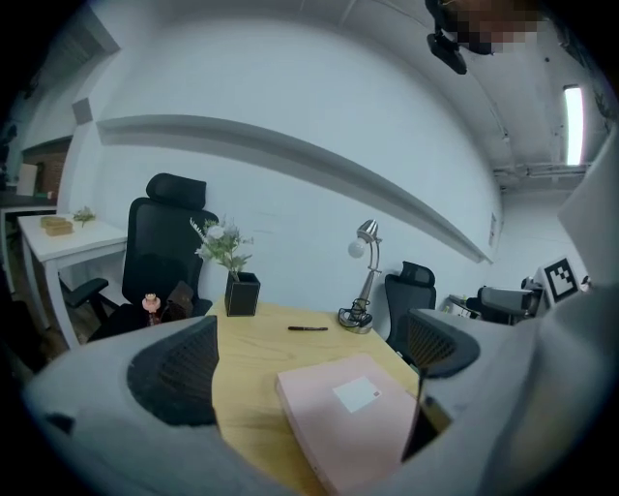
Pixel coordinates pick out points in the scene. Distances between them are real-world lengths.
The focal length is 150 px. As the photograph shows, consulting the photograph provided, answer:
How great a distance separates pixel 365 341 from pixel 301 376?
0.31 metres

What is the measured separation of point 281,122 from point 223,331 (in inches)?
35.38

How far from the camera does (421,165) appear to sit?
0.87 m

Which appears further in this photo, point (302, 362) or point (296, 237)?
point (296, 237)

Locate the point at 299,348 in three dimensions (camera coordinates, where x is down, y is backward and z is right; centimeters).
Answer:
(27.7, -34.3, -3.9)

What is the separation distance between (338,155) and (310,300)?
0.91 meters

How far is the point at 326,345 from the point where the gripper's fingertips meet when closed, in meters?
0.37

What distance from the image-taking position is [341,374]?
23.8 cm

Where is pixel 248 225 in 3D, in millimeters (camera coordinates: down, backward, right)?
(-113, -783, -373)

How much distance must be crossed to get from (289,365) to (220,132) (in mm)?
1110

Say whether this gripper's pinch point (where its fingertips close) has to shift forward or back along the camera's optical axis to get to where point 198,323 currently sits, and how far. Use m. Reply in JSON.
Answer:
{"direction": "back", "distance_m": 0.027}

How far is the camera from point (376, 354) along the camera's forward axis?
1.229 feet

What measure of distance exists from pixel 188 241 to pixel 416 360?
88.2 cm

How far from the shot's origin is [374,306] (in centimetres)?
111.3

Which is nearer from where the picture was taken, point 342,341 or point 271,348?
point 271,348

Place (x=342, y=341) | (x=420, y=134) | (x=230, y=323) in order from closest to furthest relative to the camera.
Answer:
(x=230, y=323) < (x=342, y=341) < (x=420, y=134)

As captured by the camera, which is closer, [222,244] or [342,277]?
[222,244]

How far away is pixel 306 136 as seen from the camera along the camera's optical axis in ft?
2.12

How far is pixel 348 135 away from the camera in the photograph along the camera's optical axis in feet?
2.30

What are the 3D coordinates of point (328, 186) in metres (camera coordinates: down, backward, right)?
(-0.363, -0.866, 0.091)

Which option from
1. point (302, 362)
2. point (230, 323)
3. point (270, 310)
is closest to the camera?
point (302, 362)

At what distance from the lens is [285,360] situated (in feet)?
0.94

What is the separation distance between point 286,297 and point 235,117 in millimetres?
1070

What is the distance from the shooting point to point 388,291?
907 millimetres

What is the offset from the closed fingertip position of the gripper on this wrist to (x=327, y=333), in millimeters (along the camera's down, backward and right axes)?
(242, -331, 37)

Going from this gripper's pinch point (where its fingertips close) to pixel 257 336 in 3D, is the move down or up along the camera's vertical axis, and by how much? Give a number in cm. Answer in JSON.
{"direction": "down", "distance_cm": 19.2}

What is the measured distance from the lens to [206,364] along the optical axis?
0.07m
